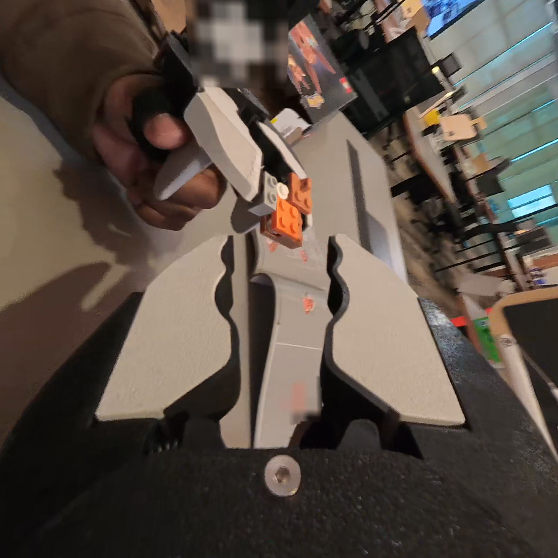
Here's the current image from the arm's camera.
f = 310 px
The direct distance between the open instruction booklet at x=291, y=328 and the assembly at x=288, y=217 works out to 0.190 m.
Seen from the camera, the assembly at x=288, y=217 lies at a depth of 0.141 m.
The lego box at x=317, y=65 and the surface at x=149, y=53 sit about 0.373 m from each other.
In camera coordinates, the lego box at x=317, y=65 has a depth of 0.495 m.
